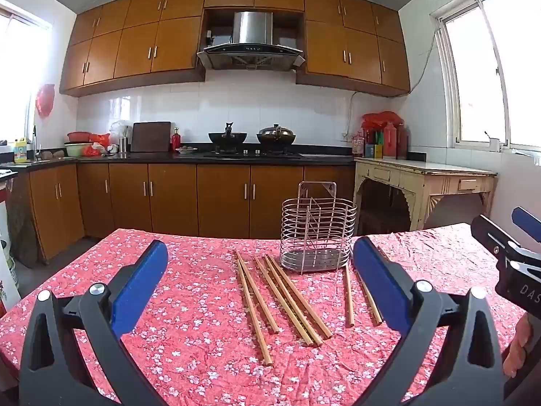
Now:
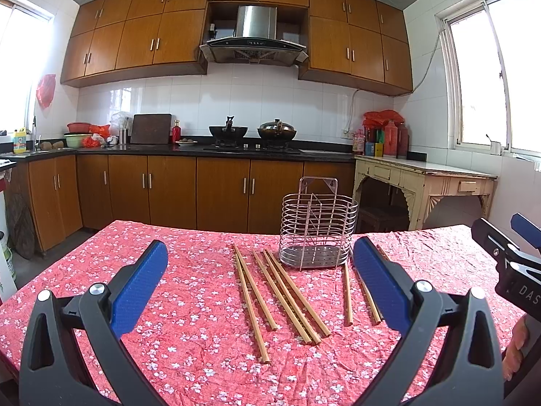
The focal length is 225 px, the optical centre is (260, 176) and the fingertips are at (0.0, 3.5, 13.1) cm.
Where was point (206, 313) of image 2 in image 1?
[209, 318]
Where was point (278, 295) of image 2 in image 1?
[280, 298]
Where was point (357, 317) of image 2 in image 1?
[358, 319]
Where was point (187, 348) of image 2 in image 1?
[190, 352]
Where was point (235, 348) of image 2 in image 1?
[238, 351]
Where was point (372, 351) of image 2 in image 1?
[373, 352]
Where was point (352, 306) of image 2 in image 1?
[354, 307]
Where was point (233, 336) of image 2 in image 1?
[236, 340]
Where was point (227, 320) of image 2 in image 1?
[229, 324]
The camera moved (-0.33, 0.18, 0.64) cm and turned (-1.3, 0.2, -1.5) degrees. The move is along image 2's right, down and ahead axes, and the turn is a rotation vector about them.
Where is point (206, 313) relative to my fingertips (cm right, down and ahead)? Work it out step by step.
Same point in image 1: (209, 318)
Lens distortion: too large to triangulate
Depth by eye ≈ 26.2 cm
Right of the camera ≈ -7.5 cm
Down from the camera ≈ 19.1 cm
Offset = (right, down, depth) − fingertips = (-7.5, 19.1, 26.2) − (0.0, 3.5, 13.1) = (-7.5, 15.6, 13.1) cm
If I closed now, would that point be between the fingertips? no
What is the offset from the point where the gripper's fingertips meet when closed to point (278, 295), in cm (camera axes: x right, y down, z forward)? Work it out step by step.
Same point in image 1: (280, 298)
Lens distortion: too large to triangulate
Depth by eye ≈ 31.3 cm
Right of the camera ≈ 2.8 cm
Down from the camera ≈ 18.5 cm
Offset = (right, down, depth) − fingertips = (2.8, 18.5, 31.3) − (0.0, 3.5, 13.1) = (2.8, 15.0, 18.2) cm
If I closed now, would that point be between the fingertips? no
